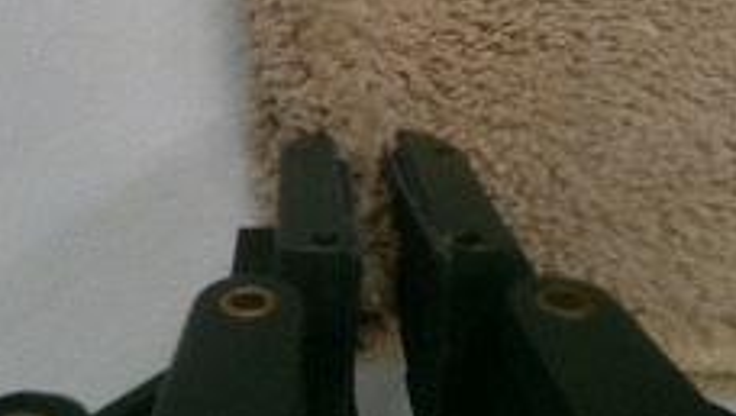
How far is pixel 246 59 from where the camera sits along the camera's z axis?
0.119 meters

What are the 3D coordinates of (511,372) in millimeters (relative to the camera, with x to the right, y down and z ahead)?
(13, 15, 69)

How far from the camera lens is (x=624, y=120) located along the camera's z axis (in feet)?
0.352

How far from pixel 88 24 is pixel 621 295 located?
0.094 m

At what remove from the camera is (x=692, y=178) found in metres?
0.107

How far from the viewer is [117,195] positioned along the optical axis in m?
0.107

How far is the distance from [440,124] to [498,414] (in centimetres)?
4.2

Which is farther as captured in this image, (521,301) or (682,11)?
(682,11)

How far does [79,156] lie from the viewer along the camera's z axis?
10.7cm

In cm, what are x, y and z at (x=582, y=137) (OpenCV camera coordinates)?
(3.1, -1.1, 10.5)

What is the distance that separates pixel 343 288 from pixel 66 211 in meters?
0.055

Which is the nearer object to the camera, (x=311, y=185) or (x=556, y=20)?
(x=311, y=185)

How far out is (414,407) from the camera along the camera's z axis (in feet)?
0.266

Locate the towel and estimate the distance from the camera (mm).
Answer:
[608,37], 112 mm

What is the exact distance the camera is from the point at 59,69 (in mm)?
111

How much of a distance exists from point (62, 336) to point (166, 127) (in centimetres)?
3.7

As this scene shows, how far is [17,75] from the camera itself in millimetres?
108

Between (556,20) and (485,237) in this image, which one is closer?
(485,237)
